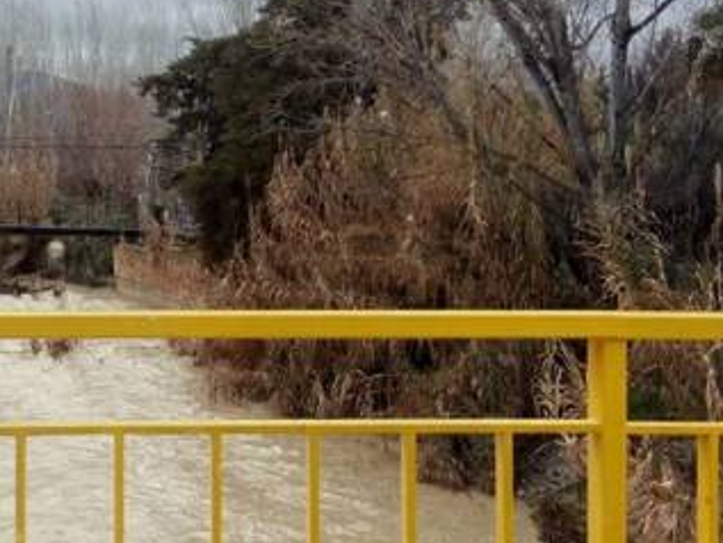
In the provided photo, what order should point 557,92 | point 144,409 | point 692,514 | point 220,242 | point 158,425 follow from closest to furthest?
point 158,425, point 692,514, point 557,92, point 144,409, point 220,242

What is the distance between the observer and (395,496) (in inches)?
377

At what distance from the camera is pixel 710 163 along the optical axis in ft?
31.6

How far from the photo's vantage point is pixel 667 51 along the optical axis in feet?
33.1

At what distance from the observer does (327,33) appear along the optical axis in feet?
36.9

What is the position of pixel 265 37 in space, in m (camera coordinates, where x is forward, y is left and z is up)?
(13.83, 1.12, 2.75)

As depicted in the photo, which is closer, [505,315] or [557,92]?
[505,315]

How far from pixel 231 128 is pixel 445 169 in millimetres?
5388

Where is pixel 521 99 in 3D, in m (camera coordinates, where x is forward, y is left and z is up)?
(10.58, -1.37, 1.50)

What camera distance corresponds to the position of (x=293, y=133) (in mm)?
12336

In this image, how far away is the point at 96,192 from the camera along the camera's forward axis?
21.2 metres

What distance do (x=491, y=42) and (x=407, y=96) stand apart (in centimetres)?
100

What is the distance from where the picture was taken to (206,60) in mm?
17027

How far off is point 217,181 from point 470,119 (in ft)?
18.5

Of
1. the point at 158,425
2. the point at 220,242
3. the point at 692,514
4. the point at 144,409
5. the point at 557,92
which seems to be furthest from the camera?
the point at 220,242

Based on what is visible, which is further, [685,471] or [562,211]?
[562,211]

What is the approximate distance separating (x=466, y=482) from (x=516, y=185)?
7.93ft

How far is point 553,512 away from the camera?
8.10 meters

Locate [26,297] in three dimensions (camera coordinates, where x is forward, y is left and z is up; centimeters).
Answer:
(1864, 538, -44)

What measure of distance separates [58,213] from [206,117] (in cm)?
440

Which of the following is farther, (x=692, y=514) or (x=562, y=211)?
(x=562, y=211)

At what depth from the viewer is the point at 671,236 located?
949cm

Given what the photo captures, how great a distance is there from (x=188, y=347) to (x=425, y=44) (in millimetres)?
5201
